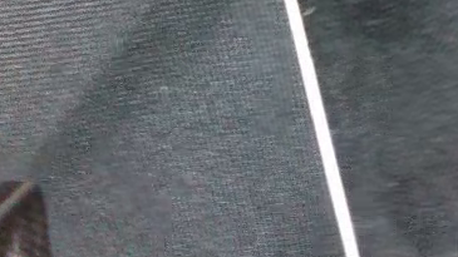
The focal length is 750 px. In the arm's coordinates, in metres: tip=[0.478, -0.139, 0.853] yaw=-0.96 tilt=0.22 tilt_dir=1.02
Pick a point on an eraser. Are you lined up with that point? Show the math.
Eraser: at (407, 80)
Where the gripper would land: (356, 69)
Gap right in the image ≈ 0.016 m
Gap up in the image ≈ -0.004 m
Image right, in the arm's axes = (cos(yaw), sin(yaw)) = (cos(-0.96), sin(-0.96)) = (0.574, -0.819)
Image up, in the arm's axes = (-sin(yaw), cos(yaw)) = (0.819, 0.574)
Move = gap right × image right + gap up × image up = 0.016 × (0.574, -0.819) + (-0.004) × (0.819, 0.574) = (0.006, -0.015) m
New position = tip + move = (0.478, -0.139) + (0.006, -0.015) = (0.484, -0.154) m
Length of the move = √(0.006² + (-0.015)²) = 0.016 m
Lined up (within 0.02 m)? 0.016 < 0.02, so yes
